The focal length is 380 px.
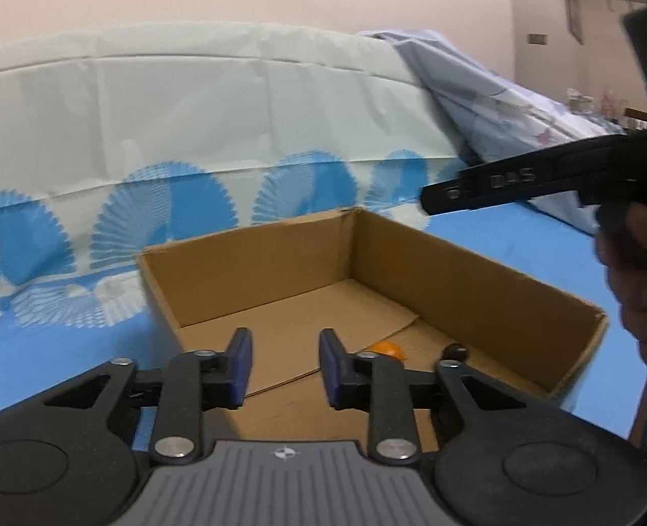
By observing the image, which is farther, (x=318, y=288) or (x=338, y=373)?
(x=318, y=288)

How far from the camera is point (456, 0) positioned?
1230mm

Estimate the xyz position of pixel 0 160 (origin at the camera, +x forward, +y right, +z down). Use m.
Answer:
(0.391, -0.475, -0.148)

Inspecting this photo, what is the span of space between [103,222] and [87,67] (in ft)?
0.85

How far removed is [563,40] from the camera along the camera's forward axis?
222.0cm

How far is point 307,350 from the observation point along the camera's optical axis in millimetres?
378

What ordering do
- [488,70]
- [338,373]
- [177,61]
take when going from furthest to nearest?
[488,70]
[177,61]
[338,373]

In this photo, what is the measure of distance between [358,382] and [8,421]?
0.09m

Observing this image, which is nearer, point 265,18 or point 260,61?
point 260,61

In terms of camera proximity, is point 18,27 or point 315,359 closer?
point 315,359

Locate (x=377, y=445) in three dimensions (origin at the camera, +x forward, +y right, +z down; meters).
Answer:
(0.063, 0.010, 0.033)

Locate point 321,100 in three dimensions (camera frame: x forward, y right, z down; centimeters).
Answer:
(75.3, 0.1, -34.4)

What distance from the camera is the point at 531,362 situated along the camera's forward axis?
31.6 centimetres

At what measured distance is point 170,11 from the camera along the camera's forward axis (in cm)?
62.8

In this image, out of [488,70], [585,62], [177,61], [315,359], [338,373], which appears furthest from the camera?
[585,62]

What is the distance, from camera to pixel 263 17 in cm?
76.9

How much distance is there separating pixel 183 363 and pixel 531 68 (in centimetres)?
314.3

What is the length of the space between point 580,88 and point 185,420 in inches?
146.21

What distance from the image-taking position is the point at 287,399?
317mm

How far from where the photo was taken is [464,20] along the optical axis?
1.29 meters

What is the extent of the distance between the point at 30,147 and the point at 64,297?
0.24 m

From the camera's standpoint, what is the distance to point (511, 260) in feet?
2.08

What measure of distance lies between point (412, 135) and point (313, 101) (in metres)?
0.33
